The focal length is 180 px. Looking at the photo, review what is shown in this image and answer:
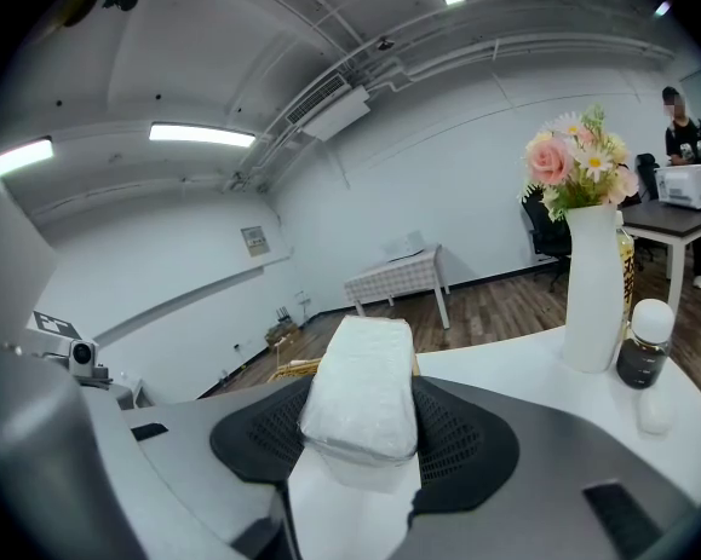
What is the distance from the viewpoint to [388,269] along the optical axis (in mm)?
1742

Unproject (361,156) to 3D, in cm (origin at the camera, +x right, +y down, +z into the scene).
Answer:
(14.4, -186.3, 247.8)

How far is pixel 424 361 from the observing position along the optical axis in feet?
1.18

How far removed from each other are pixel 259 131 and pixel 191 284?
7.988ft

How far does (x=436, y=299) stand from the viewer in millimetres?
2369

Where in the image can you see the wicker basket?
[289,369]

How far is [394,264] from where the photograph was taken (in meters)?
1.92

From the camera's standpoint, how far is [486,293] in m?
1.88

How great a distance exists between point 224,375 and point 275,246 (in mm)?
2483

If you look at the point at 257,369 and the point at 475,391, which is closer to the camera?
the point at 475,391

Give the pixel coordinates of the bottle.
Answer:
(643, 346)

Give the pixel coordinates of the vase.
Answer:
(592, 286)

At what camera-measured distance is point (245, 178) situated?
105.52 inches

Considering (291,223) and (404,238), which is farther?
(291,223)

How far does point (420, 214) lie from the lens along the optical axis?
7.665ft

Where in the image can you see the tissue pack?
[357, 386]

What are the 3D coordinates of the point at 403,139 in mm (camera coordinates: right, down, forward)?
(701, -1935, 2114)

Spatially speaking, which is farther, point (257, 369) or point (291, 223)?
point (291, 223)

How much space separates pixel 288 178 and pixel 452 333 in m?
3.69

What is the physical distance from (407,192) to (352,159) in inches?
40.28

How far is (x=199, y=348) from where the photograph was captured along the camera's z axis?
214.9 centimetres
